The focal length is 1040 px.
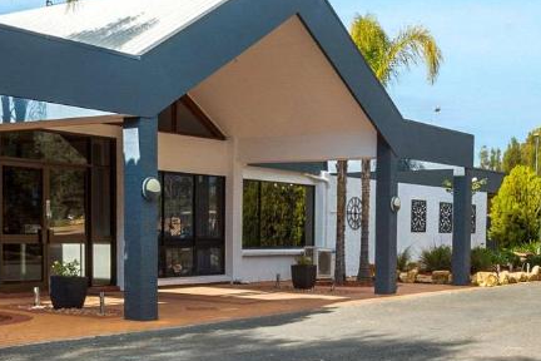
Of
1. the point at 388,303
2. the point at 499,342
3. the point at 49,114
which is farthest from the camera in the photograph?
the point at 388,303

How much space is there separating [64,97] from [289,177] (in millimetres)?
12176

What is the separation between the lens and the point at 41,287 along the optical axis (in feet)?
59.0

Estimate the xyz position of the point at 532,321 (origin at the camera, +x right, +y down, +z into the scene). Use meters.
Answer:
(3.50, 1.87, 14.27)

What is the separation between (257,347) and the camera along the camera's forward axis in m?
11.2

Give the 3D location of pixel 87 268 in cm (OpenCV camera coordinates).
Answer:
(-332, 159, 1879)

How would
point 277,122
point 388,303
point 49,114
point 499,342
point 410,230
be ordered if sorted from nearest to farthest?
point 499,342, point 49,114, point 388,303, point 277,122, point 410,230

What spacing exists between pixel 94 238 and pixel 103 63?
21.7 ft

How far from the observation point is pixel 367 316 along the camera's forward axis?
583 inches

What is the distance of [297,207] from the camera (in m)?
24.5

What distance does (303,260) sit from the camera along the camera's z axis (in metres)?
20.8

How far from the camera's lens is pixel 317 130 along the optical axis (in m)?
19.8

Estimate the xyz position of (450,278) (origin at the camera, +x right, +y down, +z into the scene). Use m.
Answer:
(3.93, 2.14, 23.23)

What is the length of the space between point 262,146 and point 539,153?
49210mm

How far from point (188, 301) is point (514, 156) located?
54585 mm

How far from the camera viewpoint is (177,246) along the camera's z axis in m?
20.5

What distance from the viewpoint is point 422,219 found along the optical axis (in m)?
30.6

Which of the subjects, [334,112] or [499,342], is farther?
[334,112]

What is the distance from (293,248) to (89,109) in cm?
1186

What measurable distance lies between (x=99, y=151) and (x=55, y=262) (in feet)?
9.82

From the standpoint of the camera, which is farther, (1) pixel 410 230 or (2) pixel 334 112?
(1) pixel 410 230

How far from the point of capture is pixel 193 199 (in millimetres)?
20819

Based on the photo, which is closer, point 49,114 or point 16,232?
point 49,114
